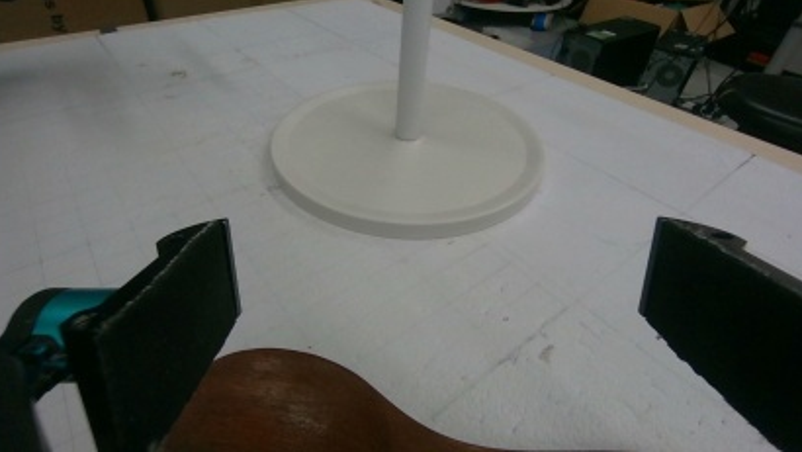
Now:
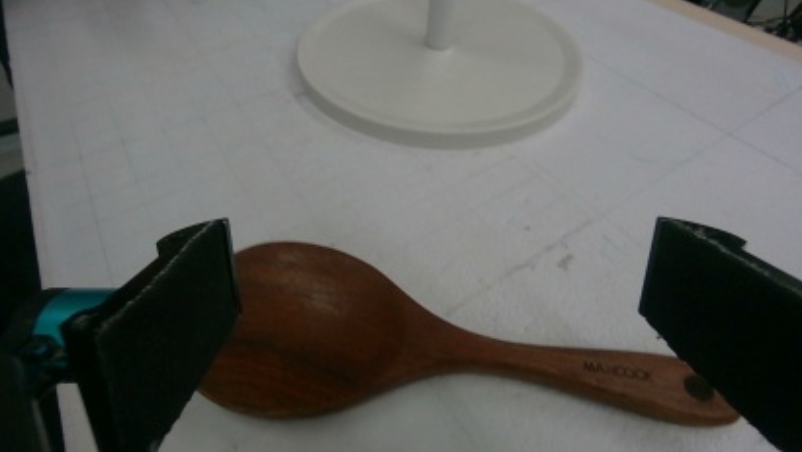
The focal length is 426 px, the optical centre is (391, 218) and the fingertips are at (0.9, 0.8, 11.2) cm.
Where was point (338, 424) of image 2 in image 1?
out of view
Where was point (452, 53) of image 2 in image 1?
[421, 144]
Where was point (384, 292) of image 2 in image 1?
[366, 401]
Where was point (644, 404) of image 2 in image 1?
out of view
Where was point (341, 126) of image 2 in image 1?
[316, 219]
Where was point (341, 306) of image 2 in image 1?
[321, 418]
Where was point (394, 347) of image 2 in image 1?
out of view
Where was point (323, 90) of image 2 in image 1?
[297, 183]
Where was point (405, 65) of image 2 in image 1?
[376, 157]
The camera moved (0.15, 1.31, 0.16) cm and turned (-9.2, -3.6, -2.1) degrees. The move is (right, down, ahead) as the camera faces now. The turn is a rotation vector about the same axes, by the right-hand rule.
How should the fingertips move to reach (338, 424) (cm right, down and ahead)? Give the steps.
Same point in image 1: out of view, so can't triangulate
Depth by eye ≈ 14.8 cm
Right of the camera = (x - centre x) · depth / focal length = (338 - 391) · 14.8 / 426 = -1.8 cm
Down from the camera = (y - centre y) · depth / focal length = (424 - 218) · 14.8 / 426 = 7.2 cm
From the fingertips = (right, down, depth) - fingertips = (-1.8, 7.2, 14.8) - (0.9, 0.8, 11.2) = (-2.7, 6.4, 3.6) cm
Between the fingers? no
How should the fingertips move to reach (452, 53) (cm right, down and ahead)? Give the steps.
Same point in image 1: (421, 144)
Lens distortion: small
Without the rotation = (421, 144) rotated by (9.2, 3.6, 2.1) degrees = (454, 72)
Shift in y = 72 - 53 = 19 px
Pixels from centre = 72 - 218 = -146 px
Depth = (focal length · move down - pixels from centre · move ahead) / shift = (426 · 1.31 - (-146) · 0.16) / 19 = (558.06 - (-23.36)) / 19 = 581.42 / 19 = 30.6 cm
Right of the camera = (x - centre x) · depth / focal length = (452 - 391) · 30.6 / 426 = 4.4 cm
Down from the camera = (y - centre y) · depth / focal length = (53 - 218) · 30.6 / 426 = -11.9 cm
From the fingertips = (right, down, depth) - fingertips = (4.4, -11.9, 30.6) - (0.9, 0.8, 11.2) = (3.5, -12.7, 19.4) cm
Between the fingers? no
